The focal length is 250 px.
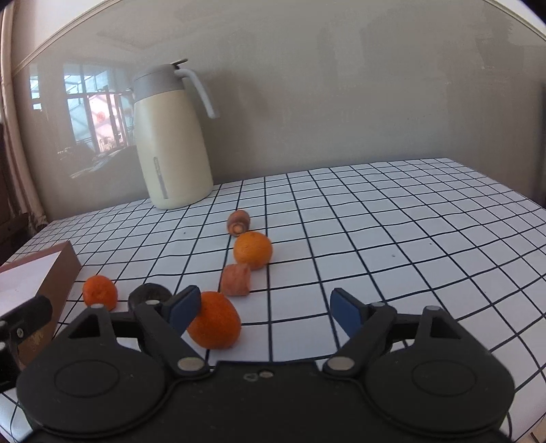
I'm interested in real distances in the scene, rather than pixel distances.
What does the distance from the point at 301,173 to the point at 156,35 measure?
47.1cm

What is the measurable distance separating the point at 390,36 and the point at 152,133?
1.845 feet

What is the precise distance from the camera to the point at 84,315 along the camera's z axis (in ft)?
0.236

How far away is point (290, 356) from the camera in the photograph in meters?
0.160

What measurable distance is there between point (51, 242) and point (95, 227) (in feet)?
0.436

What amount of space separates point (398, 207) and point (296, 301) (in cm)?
21.9

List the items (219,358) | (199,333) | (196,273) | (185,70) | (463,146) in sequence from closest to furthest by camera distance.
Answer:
(199,333) < (219,358) < (196,273) < (185,70) < (463,146)

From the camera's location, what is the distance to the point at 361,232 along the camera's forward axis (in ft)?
0.942

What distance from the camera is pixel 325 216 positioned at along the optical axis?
33.7cm

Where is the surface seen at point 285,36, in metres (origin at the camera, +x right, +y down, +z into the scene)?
(0.039, -0.416, 0.427)

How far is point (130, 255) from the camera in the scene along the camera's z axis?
0.324 meters

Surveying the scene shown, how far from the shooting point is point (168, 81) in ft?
1.206

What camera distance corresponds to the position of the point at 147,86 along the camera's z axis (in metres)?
0.360

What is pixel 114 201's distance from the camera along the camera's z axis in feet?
1.942

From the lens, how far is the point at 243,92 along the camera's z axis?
0.485 metres

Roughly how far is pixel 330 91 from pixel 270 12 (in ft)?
0.754

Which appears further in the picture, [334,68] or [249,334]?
[334,68]

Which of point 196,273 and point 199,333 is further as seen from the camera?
point 196,273

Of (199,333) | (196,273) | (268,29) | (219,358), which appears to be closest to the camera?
(199,333)

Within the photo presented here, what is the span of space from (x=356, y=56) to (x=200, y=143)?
39.2 centimetres

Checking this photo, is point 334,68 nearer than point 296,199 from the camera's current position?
No

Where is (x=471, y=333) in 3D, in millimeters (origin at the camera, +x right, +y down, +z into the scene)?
(152, 76, 133)

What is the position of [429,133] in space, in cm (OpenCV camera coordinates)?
(40.8, -24.6, 51.1)
